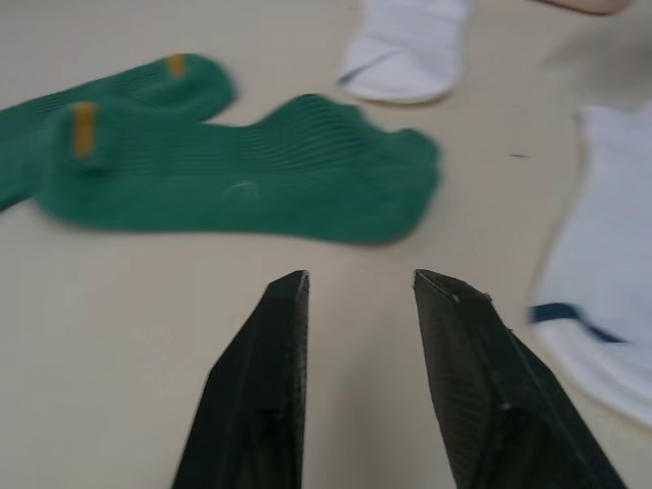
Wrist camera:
lens-to-surface at (331, 252) distance ... 18.0 cm
camera range to the surface at (115, 159) ... 21.6 cm
camera-to-surface at (416, 77) distance ... 27.8 cm
camera proximity the surface at (442, 320) vs the surface at (266, 196) ... the surface at (442, 320)
viewer distance to the surface at (302, 241) ... 18.5 cm
est. distance the surface at (331, 252) to the surface at (115, 159) ... 13.1 cm
